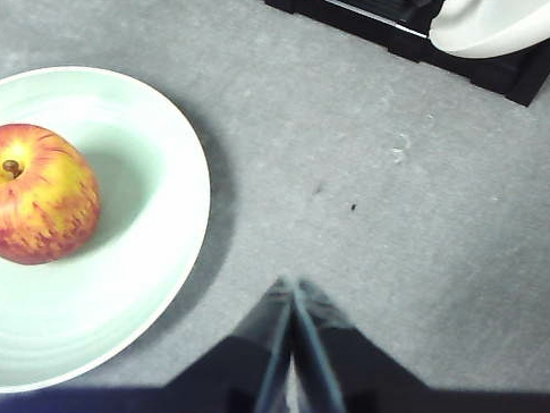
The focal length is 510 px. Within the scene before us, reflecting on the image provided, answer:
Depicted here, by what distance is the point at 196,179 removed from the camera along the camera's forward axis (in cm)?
31.2

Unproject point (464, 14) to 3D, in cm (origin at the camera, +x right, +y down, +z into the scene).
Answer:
(12.8, -13.0, 33.9)

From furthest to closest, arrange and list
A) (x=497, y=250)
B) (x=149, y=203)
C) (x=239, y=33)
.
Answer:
(x=239, y=33) > (x=149, y=203) > (x=497, y=250)

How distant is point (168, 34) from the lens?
37.8 centimetres

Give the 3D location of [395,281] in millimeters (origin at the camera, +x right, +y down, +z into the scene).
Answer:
(71, 44, 299)

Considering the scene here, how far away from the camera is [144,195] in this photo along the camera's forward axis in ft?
1.08

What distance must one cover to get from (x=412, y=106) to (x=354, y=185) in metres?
0.07

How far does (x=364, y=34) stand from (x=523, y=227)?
17.0 centimetres

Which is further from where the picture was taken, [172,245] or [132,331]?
[172,245]

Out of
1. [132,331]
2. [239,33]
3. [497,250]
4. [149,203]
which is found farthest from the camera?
[239,33]

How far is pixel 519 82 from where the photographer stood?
1.053ft

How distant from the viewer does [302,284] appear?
0.30 meters

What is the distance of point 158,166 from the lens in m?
0.33

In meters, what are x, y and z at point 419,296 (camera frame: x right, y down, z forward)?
(0.083, 0.052, 0.295)

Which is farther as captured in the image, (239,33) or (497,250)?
(239,33)

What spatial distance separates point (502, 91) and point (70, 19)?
0.32m

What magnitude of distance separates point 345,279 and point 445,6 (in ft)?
0.66

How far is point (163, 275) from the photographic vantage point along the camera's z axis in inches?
11.63

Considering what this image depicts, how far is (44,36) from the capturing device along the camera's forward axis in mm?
383

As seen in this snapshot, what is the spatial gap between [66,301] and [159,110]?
0.416 feet

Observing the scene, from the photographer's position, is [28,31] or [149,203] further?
[28,31]

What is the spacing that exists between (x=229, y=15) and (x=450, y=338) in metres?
0.27

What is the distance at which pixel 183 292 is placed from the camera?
12.11 inches
